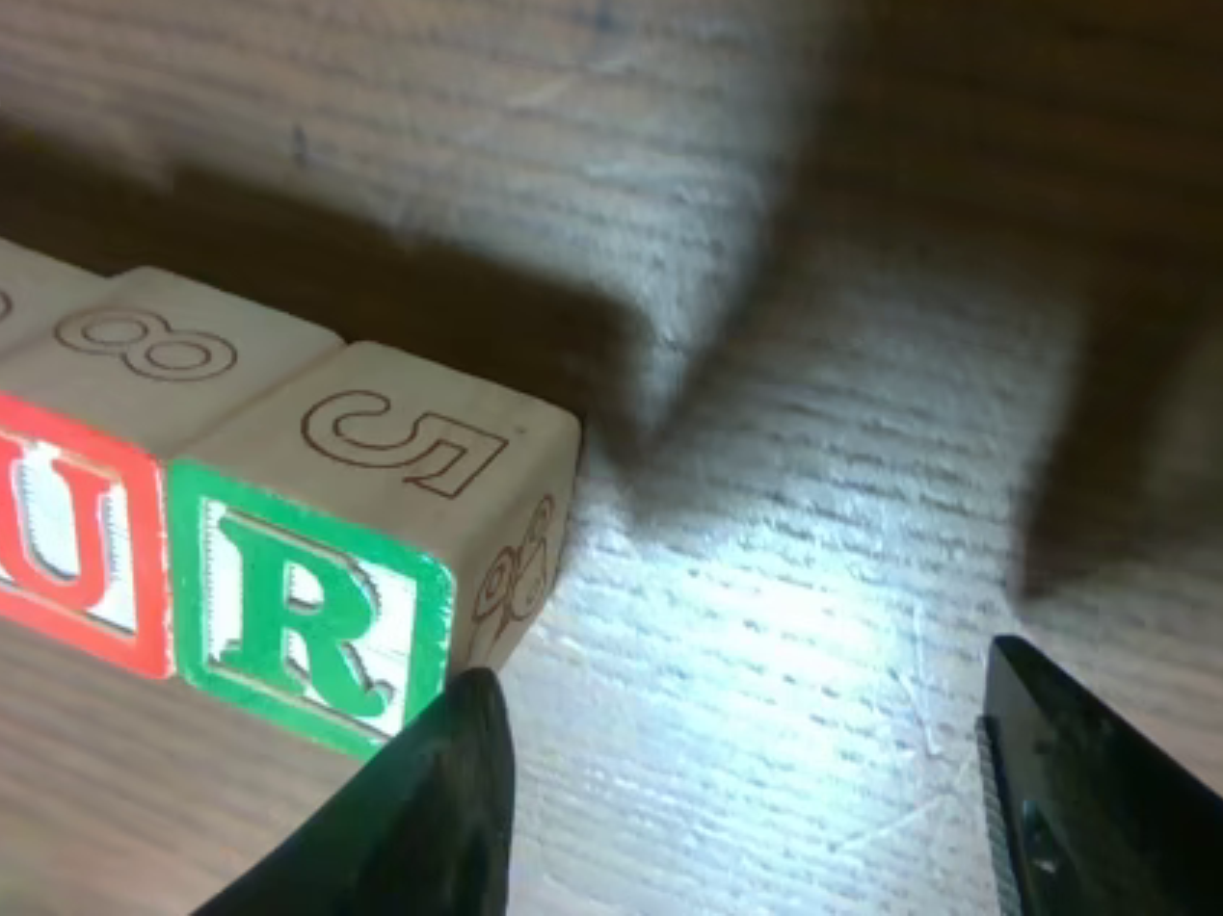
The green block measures 2.8 centimeters across.
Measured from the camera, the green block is 8.4 centimeters away.
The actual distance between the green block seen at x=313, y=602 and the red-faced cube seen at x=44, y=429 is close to 2.9 centimeters.
